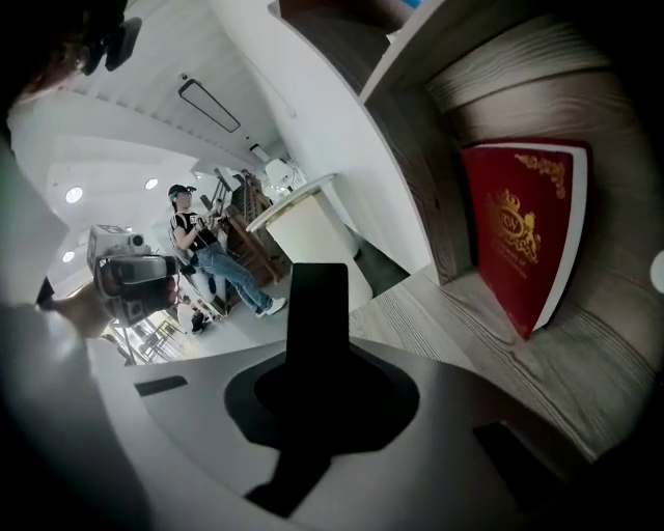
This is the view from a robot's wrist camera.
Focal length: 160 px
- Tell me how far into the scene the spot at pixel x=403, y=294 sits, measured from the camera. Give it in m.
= 0.32
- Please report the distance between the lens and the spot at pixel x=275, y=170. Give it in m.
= 1.11
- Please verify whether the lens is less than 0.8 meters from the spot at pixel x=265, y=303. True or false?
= False.
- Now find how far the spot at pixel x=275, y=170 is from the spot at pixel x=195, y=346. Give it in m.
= 3.52
